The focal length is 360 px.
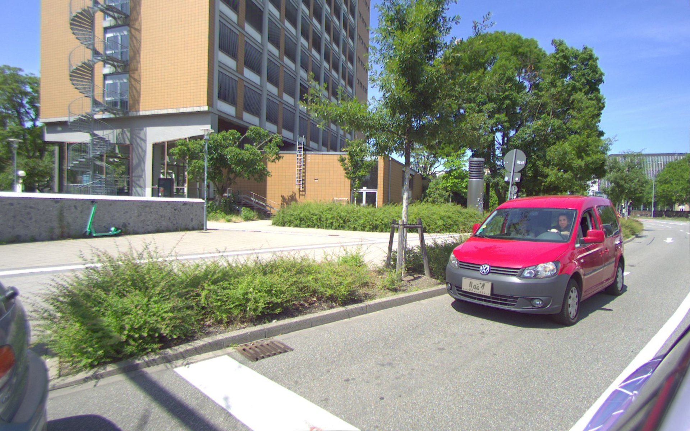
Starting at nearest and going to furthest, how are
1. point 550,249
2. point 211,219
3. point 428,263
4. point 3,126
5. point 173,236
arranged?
1. point 550,249
2. point 428,263
3. point 173,236
4. point 211,219
5. point 3,126

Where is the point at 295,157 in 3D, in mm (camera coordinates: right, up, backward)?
(-3541, 4065, -28039)

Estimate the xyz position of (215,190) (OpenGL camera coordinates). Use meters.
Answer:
(-8.69, 1.42, -24.79)

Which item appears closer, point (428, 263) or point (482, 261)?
point (482, 261)

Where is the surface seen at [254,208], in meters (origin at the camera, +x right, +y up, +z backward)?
(-6.26, 0.19, -26.13)

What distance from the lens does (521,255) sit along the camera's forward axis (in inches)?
191

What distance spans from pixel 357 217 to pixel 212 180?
11.6 metres

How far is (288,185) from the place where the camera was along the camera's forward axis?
92.5ft

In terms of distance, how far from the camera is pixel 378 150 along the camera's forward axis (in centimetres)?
737

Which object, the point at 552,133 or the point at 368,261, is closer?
the point at 368,261

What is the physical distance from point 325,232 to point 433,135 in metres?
10.1

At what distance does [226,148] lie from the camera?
2296 cm

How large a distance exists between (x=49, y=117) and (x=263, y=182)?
1983cm

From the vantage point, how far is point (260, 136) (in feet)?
84.5

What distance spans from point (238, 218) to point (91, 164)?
16163mm

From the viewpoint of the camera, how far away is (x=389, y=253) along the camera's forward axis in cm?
820

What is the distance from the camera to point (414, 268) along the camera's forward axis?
8.19m

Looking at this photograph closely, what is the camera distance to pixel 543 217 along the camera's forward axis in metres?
7.23

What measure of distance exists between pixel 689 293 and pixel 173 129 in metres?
28.7

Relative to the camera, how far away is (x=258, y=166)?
931 inches

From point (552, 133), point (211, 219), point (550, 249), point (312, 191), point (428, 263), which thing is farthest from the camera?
point (552, 133)

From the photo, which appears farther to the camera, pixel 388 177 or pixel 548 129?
pixel 548 129

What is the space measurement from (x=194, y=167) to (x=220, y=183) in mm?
2554
